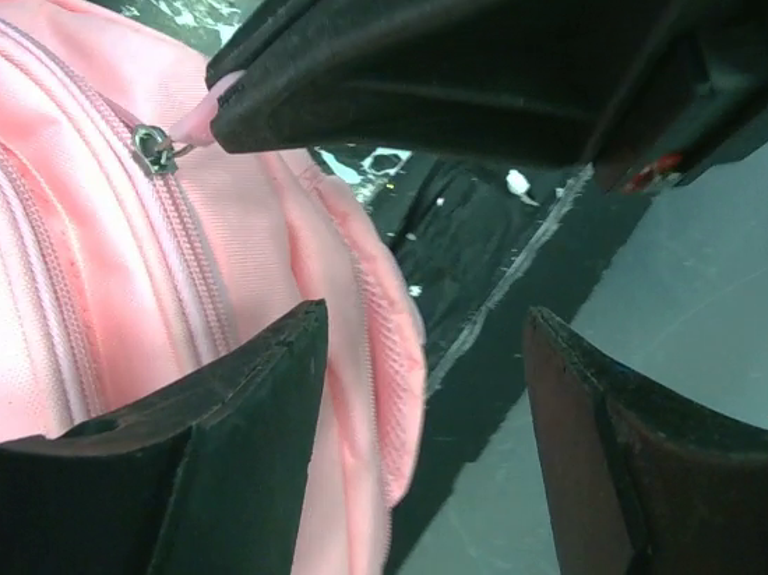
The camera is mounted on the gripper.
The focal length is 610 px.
Estimate how far the bag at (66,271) sits to the left or right of the gripper tips. (Unit: centimeters) Number only. Count right as positive. -8.2
How far is the bag from where the picture was taken, in centimeters? Number only. 13.8
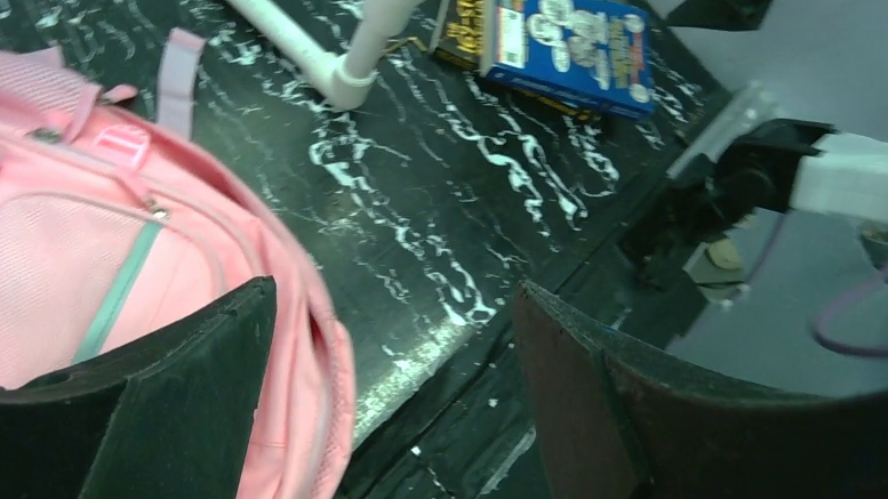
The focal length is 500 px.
Estimate how far the bag at (117,230) sits to the left or right of the gripper tips. (Unit: centimeters) Number only. Positive means right. -16.2
How far is the pink strap at (184,47) from where the picture was taken, in centimeters? Number only. 40.8
